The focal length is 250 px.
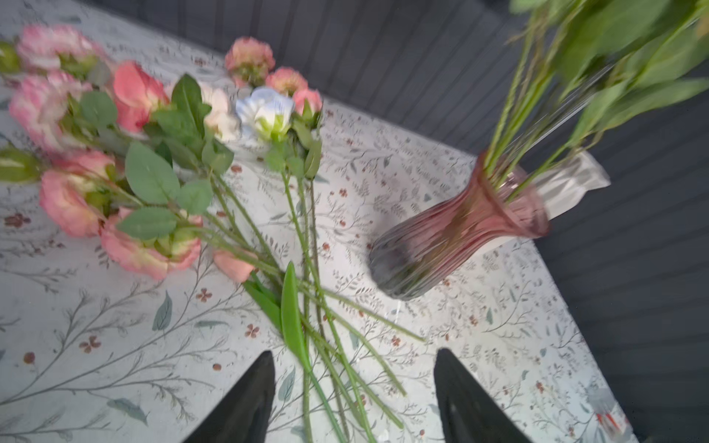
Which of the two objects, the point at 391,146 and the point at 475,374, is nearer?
the point at 475,374

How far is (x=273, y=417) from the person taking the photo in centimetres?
24.5

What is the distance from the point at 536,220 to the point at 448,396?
246 millimetres

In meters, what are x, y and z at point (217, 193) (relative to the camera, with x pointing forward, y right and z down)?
(0.318, -0.176, -0.034)

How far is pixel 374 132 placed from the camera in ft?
1.89

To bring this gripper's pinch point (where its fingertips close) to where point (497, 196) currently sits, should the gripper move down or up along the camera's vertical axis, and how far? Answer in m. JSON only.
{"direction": "up", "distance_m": 0.072}

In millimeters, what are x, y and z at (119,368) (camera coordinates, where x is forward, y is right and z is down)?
(211, -200, 117)

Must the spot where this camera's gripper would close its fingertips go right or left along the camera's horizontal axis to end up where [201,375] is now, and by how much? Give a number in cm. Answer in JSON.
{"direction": "left", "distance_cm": 14.4}

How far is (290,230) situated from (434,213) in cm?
19.6

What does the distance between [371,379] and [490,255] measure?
16.00 inches

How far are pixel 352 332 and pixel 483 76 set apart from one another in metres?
0.64

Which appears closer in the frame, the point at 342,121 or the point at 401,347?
the point at 401,347

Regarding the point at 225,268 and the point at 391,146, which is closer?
the point at 225,268

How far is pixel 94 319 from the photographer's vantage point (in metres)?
0.22

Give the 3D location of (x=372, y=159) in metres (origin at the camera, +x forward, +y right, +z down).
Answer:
(0.526, 0.037, -0.124)

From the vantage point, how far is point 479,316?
0.46m

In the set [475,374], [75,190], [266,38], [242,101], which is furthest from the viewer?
[266,38]

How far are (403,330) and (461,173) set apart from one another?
48.5cm

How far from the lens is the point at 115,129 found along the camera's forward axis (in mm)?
280

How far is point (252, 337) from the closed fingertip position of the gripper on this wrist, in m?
0.22

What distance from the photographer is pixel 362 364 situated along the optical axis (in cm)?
31.2

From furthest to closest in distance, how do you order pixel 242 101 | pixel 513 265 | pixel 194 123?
1. pixel 513 265
2. pixel 242 101
3. pixel 194 123

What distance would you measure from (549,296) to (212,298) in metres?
0.72

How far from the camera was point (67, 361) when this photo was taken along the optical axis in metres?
0.20

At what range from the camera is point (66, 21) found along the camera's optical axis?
33.8cm

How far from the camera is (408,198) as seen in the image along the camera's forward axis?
52.3cm

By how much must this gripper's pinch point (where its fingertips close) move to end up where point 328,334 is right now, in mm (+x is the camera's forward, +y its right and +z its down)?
(216, -32, 80)
